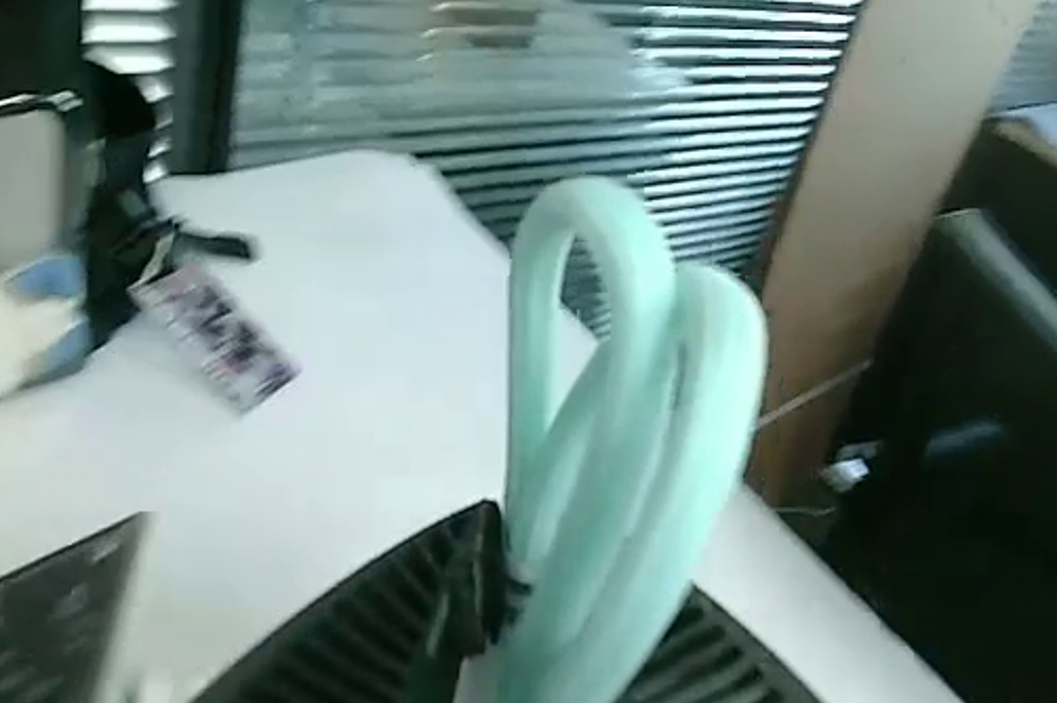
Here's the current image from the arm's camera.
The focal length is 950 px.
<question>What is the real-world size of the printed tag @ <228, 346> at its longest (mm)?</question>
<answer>Roughly 94 mm</answer>
